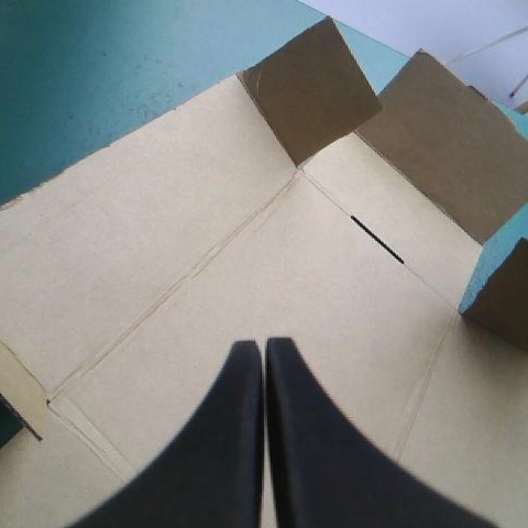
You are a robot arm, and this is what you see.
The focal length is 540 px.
(1) How far is it, along the gripper's heading, from the fingertips to the board at 184,253?
Solution: 241 millimeters
(2) lateral offset of the board at 184,253 from the gripper fingers?
Solution: Left: 49 millimeters
